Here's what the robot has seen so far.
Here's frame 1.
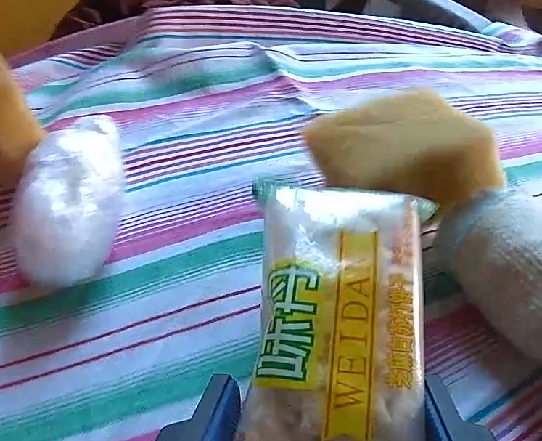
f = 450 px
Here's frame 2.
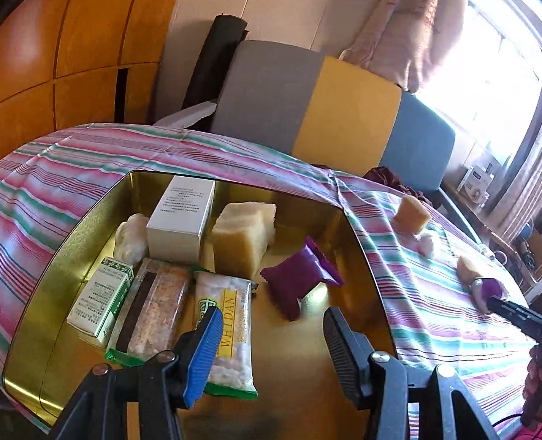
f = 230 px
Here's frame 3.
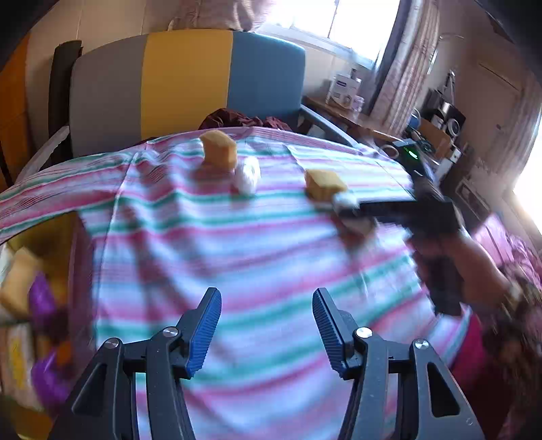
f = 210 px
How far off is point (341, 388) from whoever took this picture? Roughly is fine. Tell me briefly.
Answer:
Point (341, 388) sits about 0.15 m away.
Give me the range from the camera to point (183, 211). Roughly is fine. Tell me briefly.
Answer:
About 0.24 m.
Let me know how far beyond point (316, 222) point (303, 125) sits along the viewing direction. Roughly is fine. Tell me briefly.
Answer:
by 0.92 m
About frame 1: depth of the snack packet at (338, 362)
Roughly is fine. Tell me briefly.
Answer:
It's about 0.10 m away.
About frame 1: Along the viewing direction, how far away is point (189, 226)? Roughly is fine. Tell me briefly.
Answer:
Roughly 0.18 m from the viewpoint.
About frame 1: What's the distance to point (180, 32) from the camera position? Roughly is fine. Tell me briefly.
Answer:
About 0.30 m.
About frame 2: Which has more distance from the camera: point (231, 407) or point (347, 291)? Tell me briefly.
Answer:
Point (347, 291) is deeper.
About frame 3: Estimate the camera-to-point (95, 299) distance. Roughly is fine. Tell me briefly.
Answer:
0.15 m.
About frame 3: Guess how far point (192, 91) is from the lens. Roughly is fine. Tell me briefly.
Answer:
I'd say 0.66 m.
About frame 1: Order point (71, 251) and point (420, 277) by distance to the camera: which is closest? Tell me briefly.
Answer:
It looks like point (420, 277) is nearer.
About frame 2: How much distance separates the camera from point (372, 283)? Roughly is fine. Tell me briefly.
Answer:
0.19 m, roughly.
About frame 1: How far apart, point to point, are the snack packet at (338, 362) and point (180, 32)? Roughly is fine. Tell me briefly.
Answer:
Roughly 0.28 m in a straight line.
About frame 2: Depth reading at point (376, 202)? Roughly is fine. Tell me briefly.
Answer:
Around 0.43 m.
